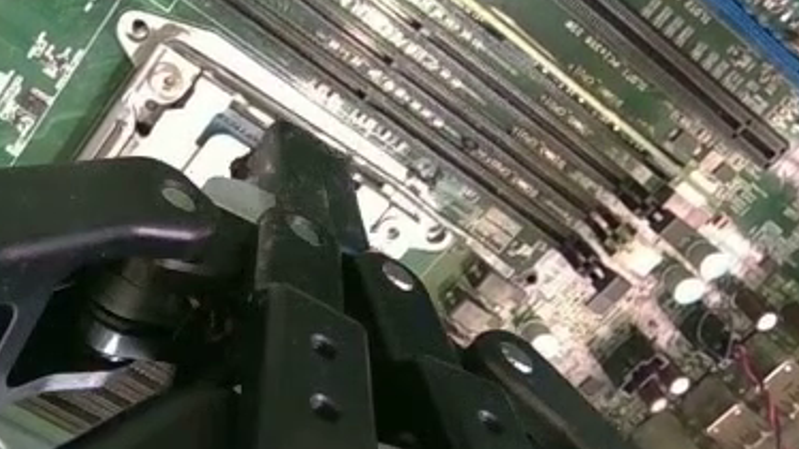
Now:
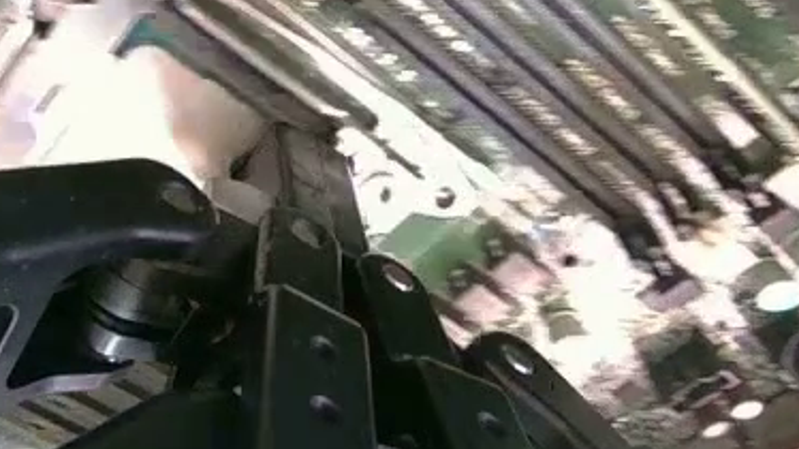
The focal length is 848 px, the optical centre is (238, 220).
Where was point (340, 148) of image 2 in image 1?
[356, 204]
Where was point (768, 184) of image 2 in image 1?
[663, 205]
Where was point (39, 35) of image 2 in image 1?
[139, 133]
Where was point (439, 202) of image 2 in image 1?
[431, 238]
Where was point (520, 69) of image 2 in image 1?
[480, 136]
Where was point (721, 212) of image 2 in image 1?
[634, 229]
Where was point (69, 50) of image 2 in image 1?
[163, 142]
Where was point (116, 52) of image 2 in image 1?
[197, 141]
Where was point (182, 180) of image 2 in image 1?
on the gripper
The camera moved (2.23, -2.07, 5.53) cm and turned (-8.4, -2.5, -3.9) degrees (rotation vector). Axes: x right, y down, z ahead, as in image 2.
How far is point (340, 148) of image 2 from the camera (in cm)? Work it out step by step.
In image 1: (356, 204)
Lens distortion: small
Without the rotation = (356, 204) rotated by (8.4, 2.5, 3.9) degrees = (401, 87)
Disparity in x = 401 − 340 = 61 px
Pixels from centre = 401 − 238 = 163 px
Depth = (focal length × move right − pixels from centre × move ahead) / disparity = (848 × 2.23 − 163 × 5.53) / 61 = (1891.04 − 901.39) / 61 = 989.65 / 61 = 16.2 cm
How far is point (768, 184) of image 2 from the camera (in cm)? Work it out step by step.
In image 1: (663, 205)
Lens distortion: small
Without the rotation = (663, 205) rotated by (8.4, 2.5, 3.9) degrees = (720, 109)
Disparity in y = 109 − 184 = -75 px
Pixels from centre = 109 − 220 = -111 px
Depth = (focal length × move down − pixels from centre × move ahead) / disparity = (848 × (-2.07) − (-111) × 5.53) / (-75) = (-1755.36 − (-613.83)) / (-75) = -1141.53 / (-75) = 15.2 cm
